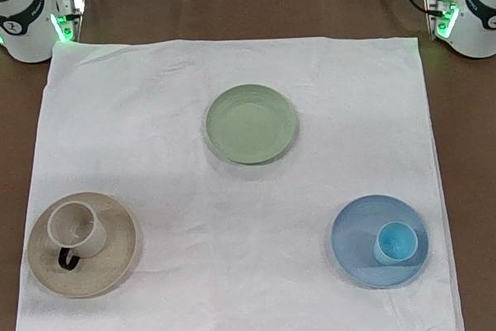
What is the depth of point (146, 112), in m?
1.225
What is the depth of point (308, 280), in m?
1.093
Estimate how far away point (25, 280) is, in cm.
108.9
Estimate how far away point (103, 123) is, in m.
1.219
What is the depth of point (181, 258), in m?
1.107
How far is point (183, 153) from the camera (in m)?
1.188
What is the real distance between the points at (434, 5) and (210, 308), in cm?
90.7
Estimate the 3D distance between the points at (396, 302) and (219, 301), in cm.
35.0
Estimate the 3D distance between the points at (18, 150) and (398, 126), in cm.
85.1
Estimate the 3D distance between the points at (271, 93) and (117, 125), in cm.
35.6
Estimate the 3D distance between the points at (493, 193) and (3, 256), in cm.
103.8
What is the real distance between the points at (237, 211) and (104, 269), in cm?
29.6
